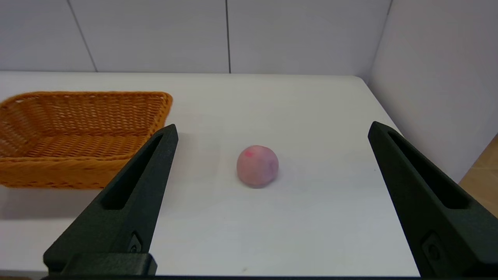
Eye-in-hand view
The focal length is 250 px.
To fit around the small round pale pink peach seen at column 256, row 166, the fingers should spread 2.3 in.
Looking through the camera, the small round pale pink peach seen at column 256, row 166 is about 12.9 in away.
